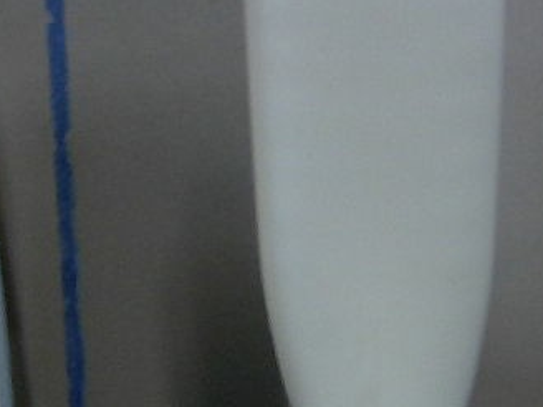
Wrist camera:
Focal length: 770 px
Measured from the camera, the spot at x=62, y=373 is 15.3 inches away.
The distance from the camera to the spot at x=68, y=12 is 15.0 inches.
For the spot at x=374, y=248 versus the spot at x=211, y=316, closer to the camera is the spot at x=374, y=248.
The spot at x=216, y=341 appears at a camera distance of 15.1 inches.
The additional distance from the camera to the spot at x=42, y=187, beyond the spot at x=482, y=25, is 10.4 inches.
